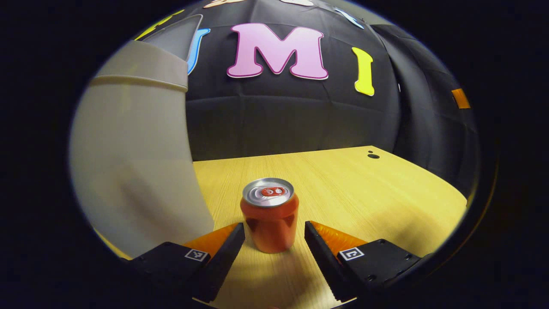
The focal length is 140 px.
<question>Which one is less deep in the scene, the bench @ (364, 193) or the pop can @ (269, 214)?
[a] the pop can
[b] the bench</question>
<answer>a</answer>
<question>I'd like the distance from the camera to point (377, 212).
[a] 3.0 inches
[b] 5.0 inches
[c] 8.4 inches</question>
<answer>c</answer>
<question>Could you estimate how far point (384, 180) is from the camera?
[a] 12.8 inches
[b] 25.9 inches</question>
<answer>a</answer>
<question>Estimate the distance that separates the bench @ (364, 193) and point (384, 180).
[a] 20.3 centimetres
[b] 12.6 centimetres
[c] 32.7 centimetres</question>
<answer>b</answer>
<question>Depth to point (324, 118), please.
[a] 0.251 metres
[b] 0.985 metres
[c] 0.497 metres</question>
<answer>c</answer>
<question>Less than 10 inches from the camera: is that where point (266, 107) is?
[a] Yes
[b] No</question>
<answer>b</answer>
